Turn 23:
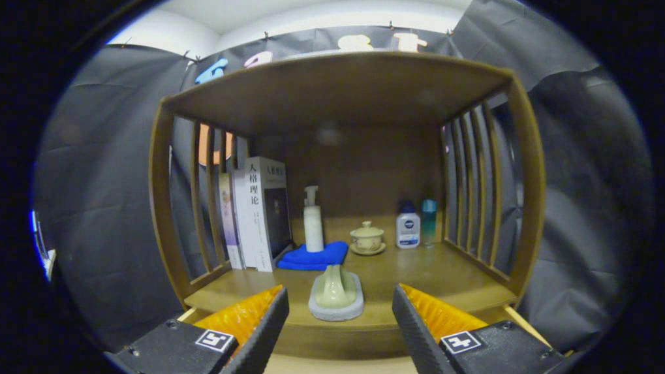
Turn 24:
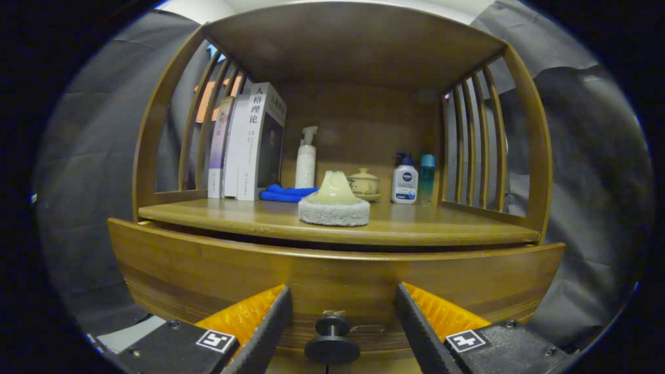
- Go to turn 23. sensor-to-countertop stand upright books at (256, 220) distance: 408 mm
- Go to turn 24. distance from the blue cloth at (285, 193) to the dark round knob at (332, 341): 316 mm
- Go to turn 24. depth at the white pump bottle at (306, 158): 487 mm
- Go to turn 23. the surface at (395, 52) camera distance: 201 mm
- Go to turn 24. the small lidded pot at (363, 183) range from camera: 442 mm
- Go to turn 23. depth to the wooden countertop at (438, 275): 307 mm
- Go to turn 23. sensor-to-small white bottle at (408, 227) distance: 487 mm
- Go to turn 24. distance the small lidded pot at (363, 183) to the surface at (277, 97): 305 mm
